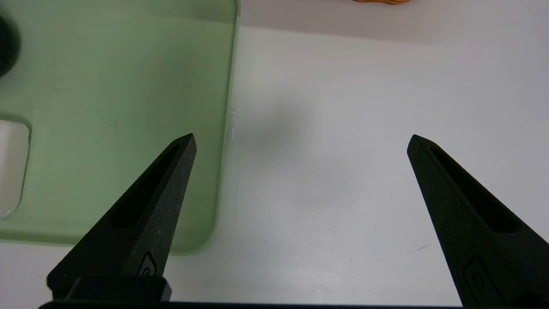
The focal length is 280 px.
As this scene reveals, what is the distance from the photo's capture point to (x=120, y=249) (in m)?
0.066

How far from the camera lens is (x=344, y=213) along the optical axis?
0.885 feet

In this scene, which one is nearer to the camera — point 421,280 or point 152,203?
point 152,203

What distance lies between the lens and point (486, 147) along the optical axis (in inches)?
11.14

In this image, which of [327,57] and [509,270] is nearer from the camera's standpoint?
[509,270]

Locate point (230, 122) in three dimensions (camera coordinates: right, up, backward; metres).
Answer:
(-0.046, 0.033, -0.272)

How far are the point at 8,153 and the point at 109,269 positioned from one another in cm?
26.1

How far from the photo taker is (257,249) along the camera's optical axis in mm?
263

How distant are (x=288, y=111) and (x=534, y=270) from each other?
230 millimetres

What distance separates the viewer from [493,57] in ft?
0.959

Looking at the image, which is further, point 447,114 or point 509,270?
point 447,114

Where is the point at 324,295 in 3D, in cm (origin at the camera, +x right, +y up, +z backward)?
(4.5, -13.2, -26.2)

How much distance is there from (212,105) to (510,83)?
0.310 m

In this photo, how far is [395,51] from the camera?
0.287 meters

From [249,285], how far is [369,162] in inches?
6.50

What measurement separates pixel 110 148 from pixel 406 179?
0.946 ft

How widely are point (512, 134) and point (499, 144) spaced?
0.018 m

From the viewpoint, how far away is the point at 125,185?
260mm

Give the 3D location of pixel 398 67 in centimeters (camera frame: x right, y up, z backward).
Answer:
(12.6, 9.2, -28.6)

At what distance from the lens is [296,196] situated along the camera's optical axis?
269 mm

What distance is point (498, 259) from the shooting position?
0.066 m
